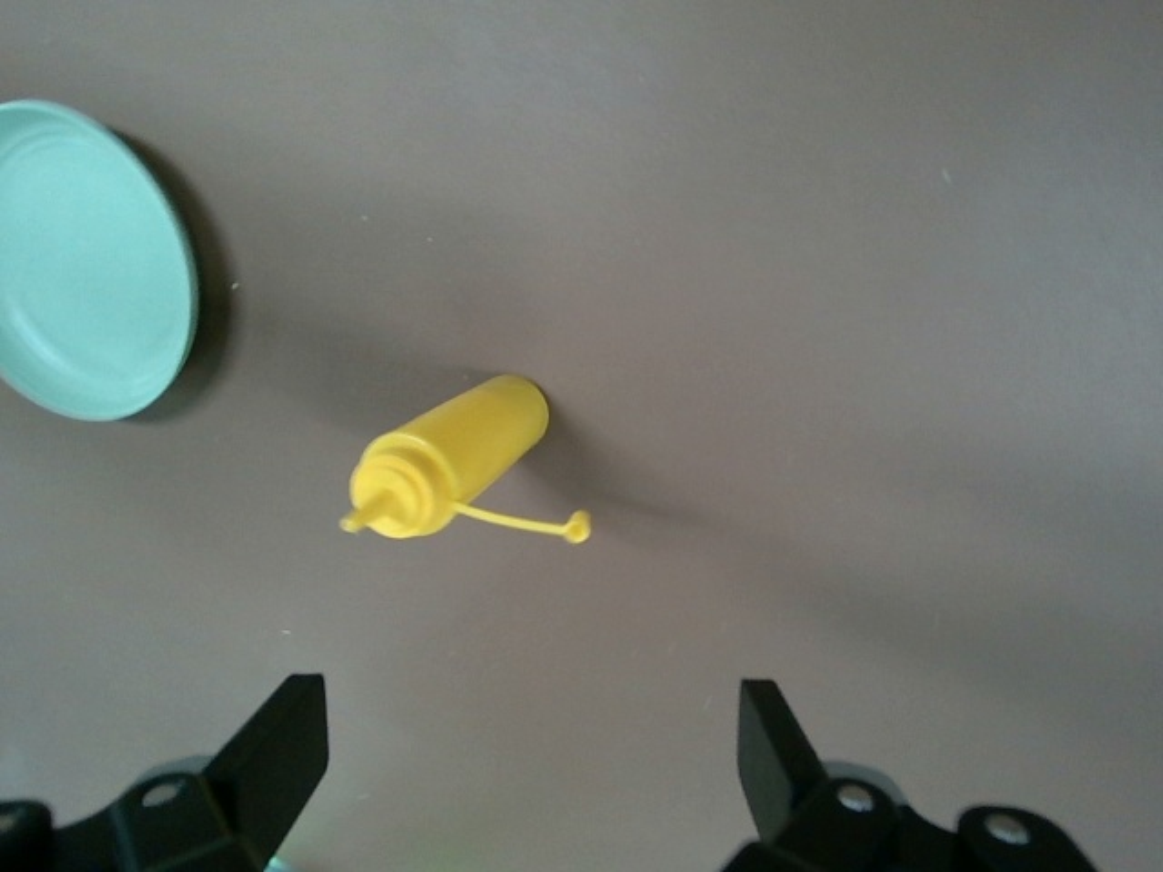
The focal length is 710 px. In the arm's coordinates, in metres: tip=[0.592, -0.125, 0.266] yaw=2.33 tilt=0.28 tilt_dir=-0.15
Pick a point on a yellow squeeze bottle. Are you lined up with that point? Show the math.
Yellow squeeze bottle: pixel (446, 462)
Where the gripper would land: (663, 414)
Offset right in the image: about -0.079 m
Offset up in the image: about 0.009 m (as if seen from straight overhead; perspective puts the point's pixel below the landing spot)
Image right, in the arm's axes = (cos(yaw), sin(yaw)) = (cos(2.33), sin(2.33)) = (-0.688, 0.725)
Image up, in the arm's axes = (-sin(yaw), cos(yaw)) = (-0.725, -0.688)
Move = offset right * image right + offset up * image up = -0.079 * (-0.688, 0.725) + 0.009 * (-0.725, -0.688) = (0.048, -0.063) m
Goal = tip + move = (0.592, -0.125) + (0.048, -0.063) = (0.640, -0.188) m
Distance to move = sqrt(0.048^2 + (-0.063)^2) = 0.079 m
Lined up (within 0.02 m)? 0.079 >= 0.02, so no
